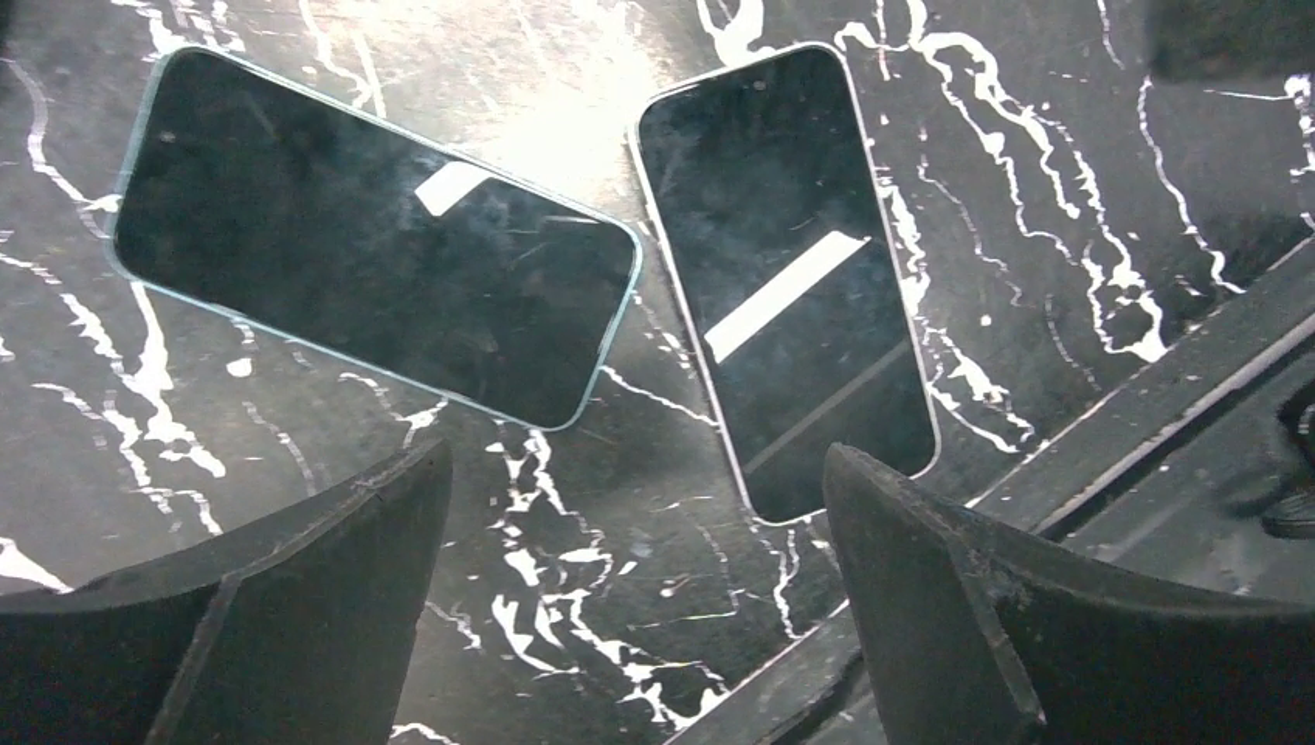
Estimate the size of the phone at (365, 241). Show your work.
Real size: about 15.3 cm
Edges: (131, 147), (609, 339)
Size in the image = sqrt((609 - 131)^2 + (339 - 147)^2) = 515 px
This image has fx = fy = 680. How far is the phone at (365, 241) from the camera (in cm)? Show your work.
Distance = focal length * real size / size in the image = 680 * 15.3 / 515 = 20.2 cm
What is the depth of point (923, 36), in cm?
21.7
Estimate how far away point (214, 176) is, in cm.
19.9
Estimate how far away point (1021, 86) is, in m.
0.223
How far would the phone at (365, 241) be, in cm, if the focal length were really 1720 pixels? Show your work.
Distance = focal length * real size / size in the image = 1720 * 15.3 / 515 = 51.1 cm
